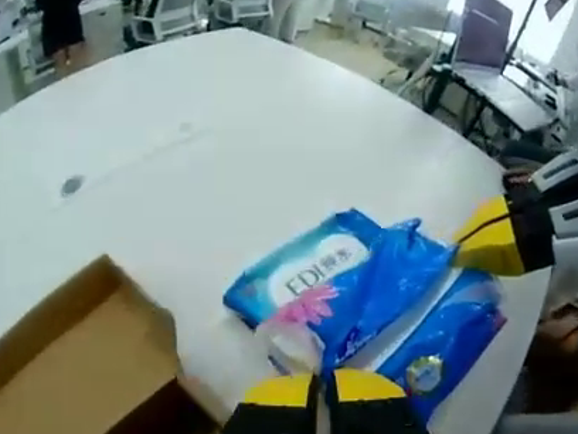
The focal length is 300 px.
When you look at this photo, can you tell me which of the two, the point at 218,14 or the flat blue EDI wipes pack seen at 296,274, is positioned farther away from the camera that took it?
The point at 218,14.

Compute the norm of the vector from the long blue soft pack seen at 374,298 to the flat blue EDI wipes pack seen at 296,274. (in centimeters)
Around 15 cm.

For this image, is the point at 381,170 less than 63 cm away from the camera?
Yes.

